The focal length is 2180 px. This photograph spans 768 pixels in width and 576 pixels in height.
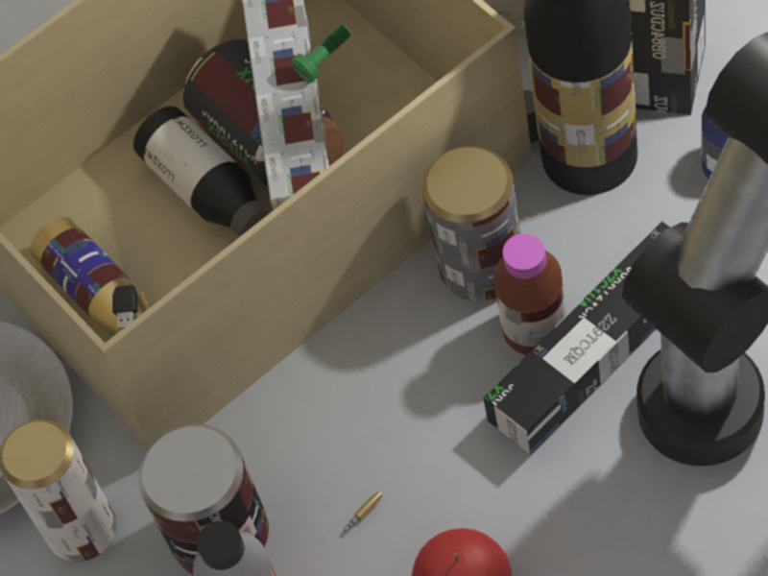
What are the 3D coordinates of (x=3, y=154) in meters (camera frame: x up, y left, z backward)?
(0.104, 0.296, -1.699)

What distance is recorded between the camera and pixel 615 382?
5.300 feet

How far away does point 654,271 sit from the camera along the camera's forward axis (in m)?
1.432

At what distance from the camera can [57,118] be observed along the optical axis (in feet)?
5.629

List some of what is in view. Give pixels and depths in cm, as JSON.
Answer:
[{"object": "plug", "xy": [125, 304], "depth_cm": 164.3}, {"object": "bottle", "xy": [83, 271], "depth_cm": 167.2}]

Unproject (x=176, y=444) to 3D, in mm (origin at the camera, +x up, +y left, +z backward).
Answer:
(-108, 144, -1512)

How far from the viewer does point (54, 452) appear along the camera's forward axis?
1.494 meters

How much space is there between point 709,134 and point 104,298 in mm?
474

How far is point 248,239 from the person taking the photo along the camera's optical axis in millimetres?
1520

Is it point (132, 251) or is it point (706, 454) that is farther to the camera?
point (132, 251)

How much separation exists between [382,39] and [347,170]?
0.917ft

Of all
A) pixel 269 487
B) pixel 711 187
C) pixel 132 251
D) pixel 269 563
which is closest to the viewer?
pixel 711 187

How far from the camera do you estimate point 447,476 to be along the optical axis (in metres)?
1.594

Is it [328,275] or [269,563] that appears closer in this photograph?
[269,563]

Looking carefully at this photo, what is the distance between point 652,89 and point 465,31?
0.164 meters

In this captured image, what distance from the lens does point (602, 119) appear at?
1.616 metres

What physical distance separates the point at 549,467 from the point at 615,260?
180 millimetres

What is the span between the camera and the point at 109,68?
1720mm
